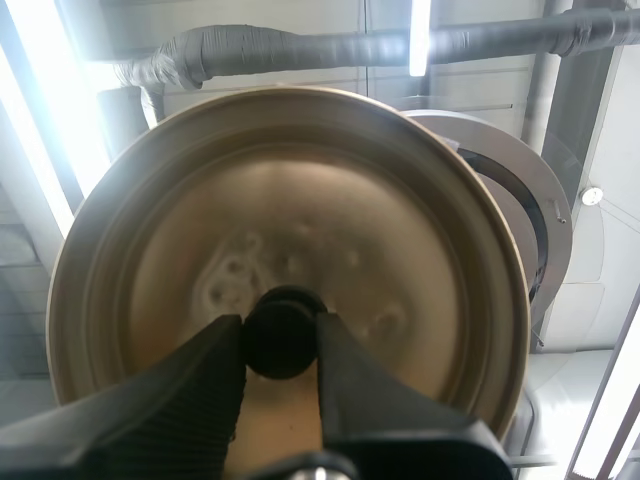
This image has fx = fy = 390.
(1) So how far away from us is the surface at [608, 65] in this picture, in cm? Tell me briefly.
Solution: The camera sees the surface at [608, 65] at a depth of 147.9 cm.
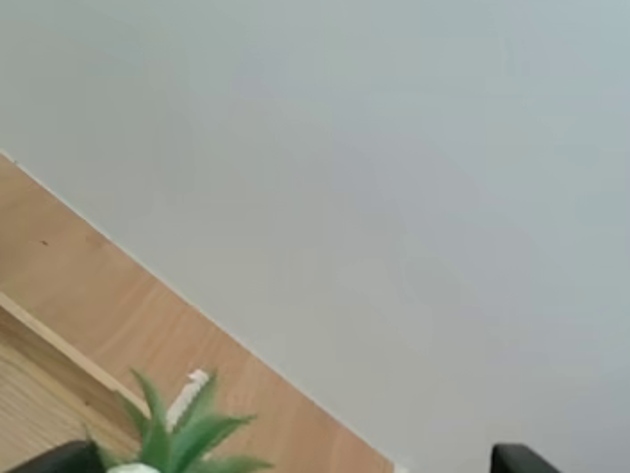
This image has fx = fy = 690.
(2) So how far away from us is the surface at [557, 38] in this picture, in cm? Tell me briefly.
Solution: The camera sees the surface at [557, 38] at a depth of 40.8 cm.
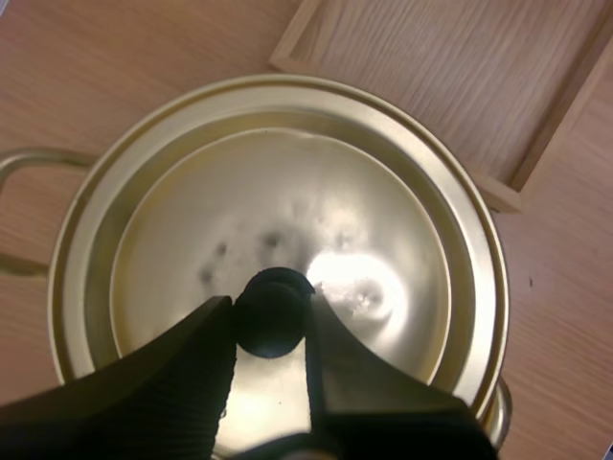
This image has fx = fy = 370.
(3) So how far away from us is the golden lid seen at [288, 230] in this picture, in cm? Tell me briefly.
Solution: The camera sees the golden lid seen at [288, 230] at a depth of 15.4 cm.
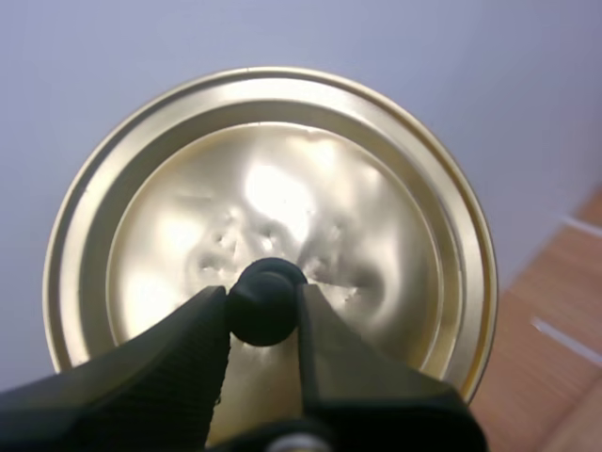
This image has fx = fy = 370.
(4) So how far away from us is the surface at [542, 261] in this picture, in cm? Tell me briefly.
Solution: The camera sees the surface at [542, 261] at a depth of 51.4 cm.
